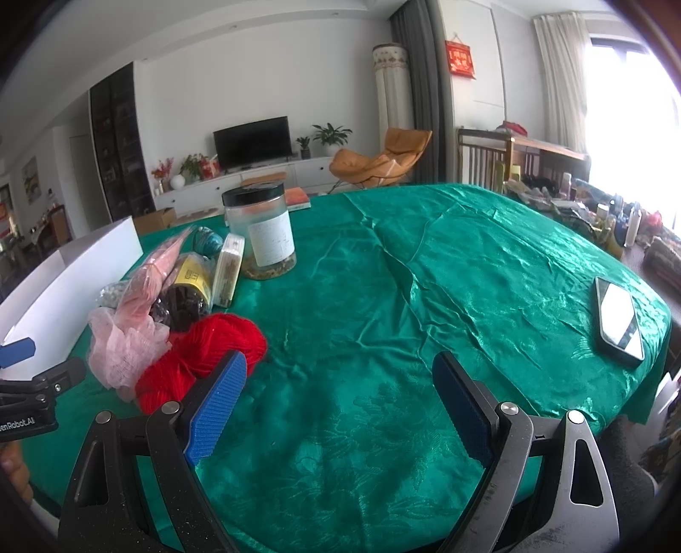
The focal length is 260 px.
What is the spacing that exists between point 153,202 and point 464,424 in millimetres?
3423

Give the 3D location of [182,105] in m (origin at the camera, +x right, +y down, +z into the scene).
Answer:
(-1.738, -1.977, 2.083)

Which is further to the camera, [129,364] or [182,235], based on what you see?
[182,235]

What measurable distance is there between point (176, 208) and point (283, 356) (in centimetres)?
308.3

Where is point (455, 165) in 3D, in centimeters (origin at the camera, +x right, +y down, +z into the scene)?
(112.2, -110.1, 216.1)

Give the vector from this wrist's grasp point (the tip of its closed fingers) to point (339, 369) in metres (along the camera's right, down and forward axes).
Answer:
(0.000, 0.035, 0.078)

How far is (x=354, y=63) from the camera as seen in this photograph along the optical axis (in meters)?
2.20

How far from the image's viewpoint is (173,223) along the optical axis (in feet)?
7.94

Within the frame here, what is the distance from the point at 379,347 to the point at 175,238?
0.966ft

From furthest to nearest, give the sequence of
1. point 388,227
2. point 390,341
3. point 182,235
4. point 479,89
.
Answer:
point 479,89 → point 388,227 → point 182,235 → point 390,341

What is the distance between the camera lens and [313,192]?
107.98 inches

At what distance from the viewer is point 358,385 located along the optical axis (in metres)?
0.19

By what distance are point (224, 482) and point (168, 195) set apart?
3196 mm

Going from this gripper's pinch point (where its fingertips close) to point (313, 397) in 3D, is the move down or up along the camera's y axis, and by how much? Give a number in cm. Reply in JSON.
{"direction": "down", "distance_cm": 5.1}

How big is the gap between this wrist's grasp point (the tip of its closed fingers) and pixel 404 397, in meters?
0.09

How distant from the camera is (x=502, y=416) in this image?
6.3 centimetres

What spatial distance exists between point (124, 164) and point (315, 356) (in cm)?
352.5

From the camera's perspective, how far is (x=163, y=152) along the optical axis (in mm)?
2299

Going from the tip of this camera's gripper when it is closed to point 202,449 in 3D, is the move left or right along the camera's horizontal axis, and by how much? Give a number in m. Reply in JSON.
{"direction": "left", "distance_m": 0.043}

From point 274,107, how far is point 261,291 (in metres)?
2.85

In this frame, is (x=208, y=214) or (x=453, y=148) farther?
(x=208, y=214)

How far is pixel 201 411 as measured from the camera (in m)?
0.07

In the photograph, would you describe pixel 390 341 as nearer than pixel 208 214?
Yes

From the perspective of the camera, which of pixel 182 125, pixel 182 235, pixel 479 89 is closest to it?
pixel 182 235

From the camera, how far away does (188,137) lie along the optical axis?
2304mm

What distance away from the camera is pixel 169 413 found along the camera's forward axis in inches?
2.50

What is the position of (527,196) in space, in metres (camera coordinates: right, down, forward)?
(0.670, -0.297, 0.714)
